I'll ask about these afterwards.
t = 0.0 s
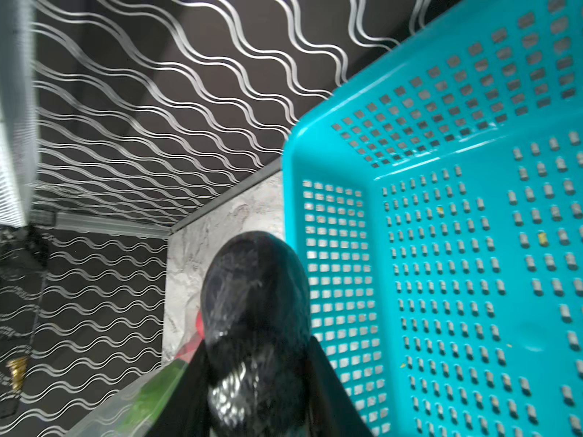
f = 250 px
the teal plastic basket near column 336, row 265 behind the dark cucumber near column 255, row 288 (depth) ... 0.174 m
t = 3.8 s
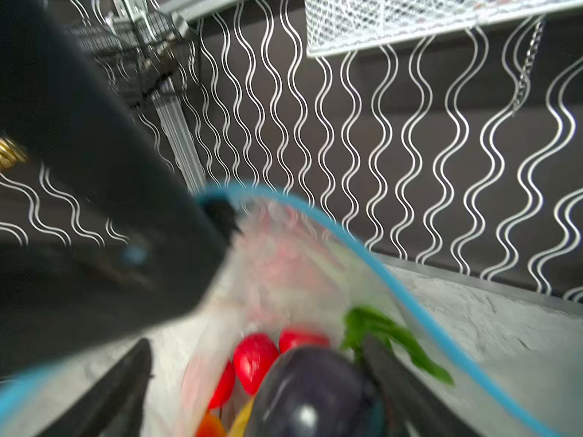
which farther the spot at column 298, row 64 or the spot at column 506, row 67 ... the spot at column 298, row 64
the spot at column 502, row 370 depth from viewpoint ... 0.298 m
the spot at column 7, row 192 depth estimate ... 0.299 m
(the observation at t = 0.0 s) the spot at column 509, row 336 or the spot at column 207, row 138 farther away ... the spot at column 207, row 138
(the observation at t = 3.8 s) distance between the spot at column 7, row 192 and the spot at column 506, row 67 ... 0.643 m
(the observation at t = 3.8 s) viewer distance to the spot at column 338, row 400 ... 0.081 m
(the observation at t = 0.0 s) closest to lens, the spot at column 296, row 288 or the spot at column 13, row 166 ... the spot at column 296, row 288
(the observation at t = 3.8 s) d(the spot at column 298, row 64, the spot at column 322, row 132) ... 0.102 m
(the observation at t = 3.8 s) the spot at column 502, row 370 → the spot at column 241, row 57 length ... 0.513 m
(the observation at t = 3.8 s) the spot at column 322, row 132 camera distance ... 0.406 m
